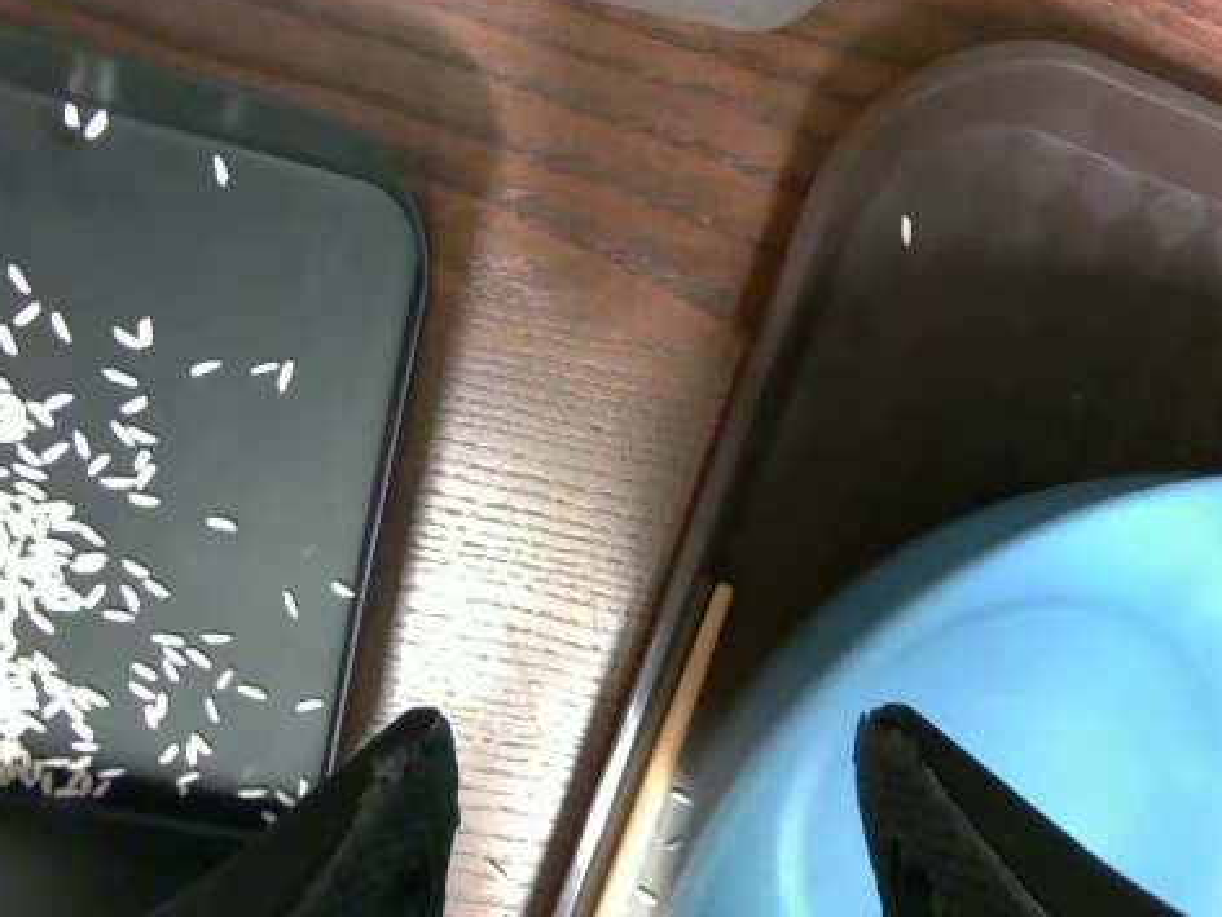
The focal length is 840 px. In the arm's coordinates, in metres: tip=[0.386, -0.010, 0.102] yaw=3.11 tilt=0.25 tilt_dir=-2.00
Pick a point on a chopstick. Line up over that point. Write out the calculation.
Chopstick: pixel (671, 731)
Spot straight below the gripper: (610, 489)
Offset right in the image ≈ 0.015 m
Offset up in the image ≈ -0.065 m
Image right, in the arm's axes = (cos(yaw), sin(yaw)) = (cos(3.11), sin(3.11)) = (-1.000, 0.032)
Image up, in the arm's axes = (-sin(yaw), cos(yaw)) = (-0.032, -1.000)
Move = offset right × image right + offset up × image up = 0.015 × (-1.000, 0.032) + (-0.065) × (-0.032, -1.000) = (-0.013, 0.065) m
Goal = tip + move = (0.386, -0.010) + (-0.013, 0.065) = (0.373, 0.055) m
Length of the move = √((-0.013)² + 0.065²) = 0.066 m
Lined up before the move (within 0.02 m)? 0.066 ≥ 0.02, so no
